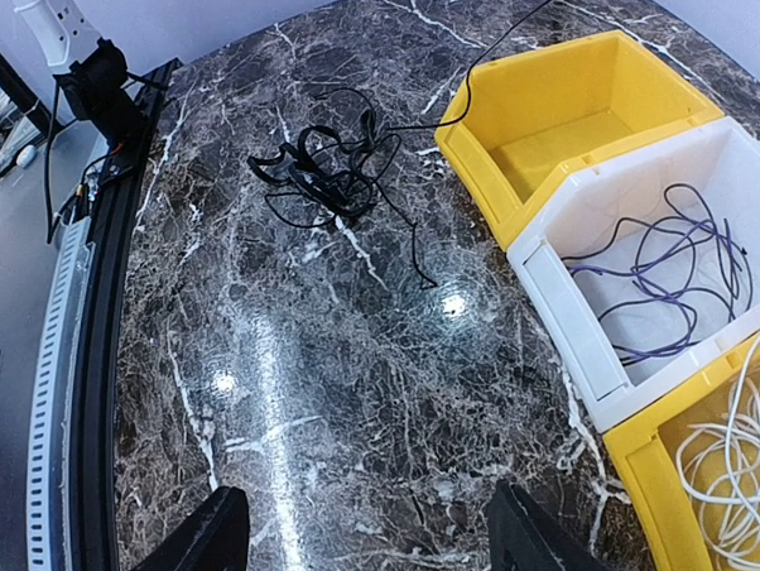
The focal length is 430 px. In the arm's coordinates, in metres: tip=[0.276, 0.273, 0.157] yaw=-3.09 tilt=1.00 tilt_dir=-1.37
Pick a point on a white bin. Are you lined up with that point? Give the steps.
White bin: pixel (716, 157)
Where the gripper would land if it went straight down: (430, 515)
Error right in the picture ≈ 0.219 m
Error up in the picture ≈ 0.182 m
Picture right, in the arm's axes = (cos(yaw), sin(yaw)) = (cos(-3.09), sin(-3.09)) = (-0.999, -0.052)
Picture up, in the arm's axes = (-sin(yaw), cos(yaw)) = (0.052, -0.999)
Move = error right × picture right + error up × picture up = 0.219 × (-0.999, -0.052) + 0.182 × (0.052, -0.999) = (-0.209, -0.193) m
Target = tip + move = (0.276, 0.273) + (-0.209, -0.193) = (0.067, 0.080) m
Distance to move = √((-0.209)² + (-0.193)²) = 0.284 m
Lined up (within 0.02 m)? 0.284 ≥ 0.02, so no
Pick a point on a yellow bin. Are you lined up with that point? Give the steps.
Yellow bin: pixel (559, 109)
Where the gripper would land if it went straight down: (430, 515)
Error right in the picture ≈ 0.134 m
Error up in the picture ≈ 0.283 m
Picture right, in the arm's axes = (cos(yaw), sin(yaw)) = (cos(-3.09), sin(-3.09)) = (-0.999, -0.052)
Picture up, in the arm's axes = (-sin(yaw), cos(yaw)) = (0.052, -0.999)
Move = error right × picture right + error up × picture up = 0.134 × (-0.999, -0.052) + 0.283 × (0.052, -0.999) = (-0.119, -0.290) m
Target = tip + move = (0.276, 0.273) + (-0.119, -0.290) = (0.157, -0.017) m
Distance to move = √((-0.119)² + (-0.290)²) = 0.313 m
Lined up (within 0.02 m)? 0.313 ≥ 0.02, so no
